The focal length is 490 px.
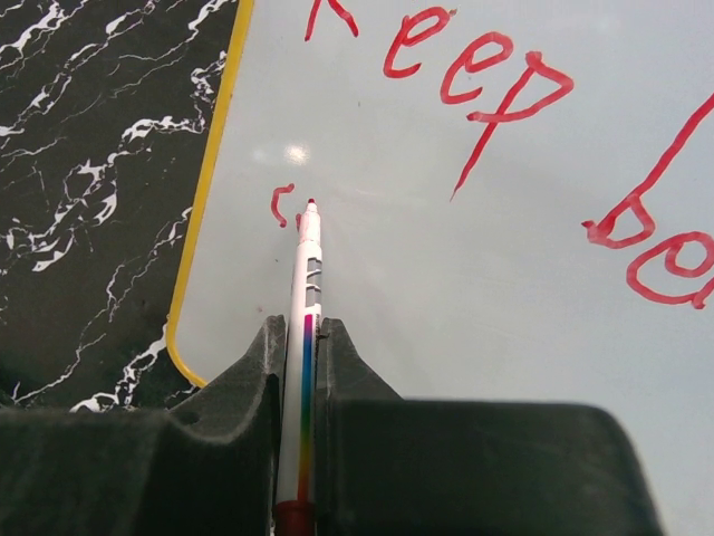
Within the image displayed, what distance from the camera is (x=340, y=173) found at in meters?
0.204

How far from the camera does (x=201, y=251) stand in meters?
0.245

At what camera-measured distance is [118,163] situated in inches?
14.46

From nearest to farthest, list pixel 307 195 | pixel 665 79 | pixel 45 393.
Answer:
1. pixel 665 79
2. pixel 307 195
3. pixel 45 393

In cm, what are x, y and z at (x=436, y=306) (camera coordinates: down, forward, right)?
(1.6, 20.9, 3.4)

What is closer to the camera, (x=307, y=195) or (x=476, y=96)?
(x=476, y=96)

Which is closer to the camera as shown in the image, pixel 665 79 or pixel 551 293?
pixel 665 79

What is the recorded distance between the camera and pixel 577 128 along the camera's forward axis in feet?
0.552

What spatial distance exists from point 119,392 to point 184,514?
295mm

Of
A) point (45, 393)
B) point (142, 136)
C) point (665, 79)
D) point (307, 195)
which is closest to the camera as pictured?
point (665, 79)

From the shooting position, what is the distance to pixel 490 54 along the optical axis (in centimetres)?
16.9

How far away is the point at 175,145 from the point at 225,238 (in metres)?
0.183

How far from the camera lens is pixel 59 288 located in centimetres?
32.2

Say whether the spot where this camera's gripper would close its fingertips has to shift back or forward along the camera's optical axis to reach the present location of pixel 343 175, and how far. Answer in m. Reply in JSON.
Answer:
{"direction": "forward", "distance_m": 0.055}

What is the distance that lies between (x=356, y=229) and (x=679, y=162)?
4.61 inches

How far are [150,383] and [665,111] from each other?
0.982 feet

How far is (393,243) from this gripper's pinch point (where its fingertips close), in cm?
7.1

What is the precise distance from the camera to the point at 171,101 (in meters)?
0.397

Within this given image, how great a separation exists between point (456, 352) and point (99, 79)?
0.376 meters

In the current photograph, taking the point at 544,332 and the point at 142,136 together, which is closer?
the point at 544,332

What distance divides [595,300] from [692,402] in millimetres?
53

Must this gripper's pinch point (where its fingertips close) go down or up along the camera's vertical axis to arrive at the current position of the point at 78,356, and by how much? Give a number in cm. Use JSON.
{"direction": "down", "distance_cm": 3.9}

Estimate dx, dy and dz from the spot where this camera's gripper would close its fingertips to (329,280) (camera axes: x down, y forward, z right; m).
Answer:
(-0.013, 0.075, 0.003)

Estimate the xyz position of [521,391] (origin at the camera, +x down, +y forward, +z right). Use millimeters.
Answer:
(52, 208, 70)

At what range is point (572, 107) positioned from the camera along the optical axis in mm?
166

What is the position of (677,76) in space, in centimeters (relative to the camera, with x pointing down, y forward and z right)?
(-5.9, 15.4, 9.9)

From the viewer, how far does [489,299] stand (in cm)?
20.0
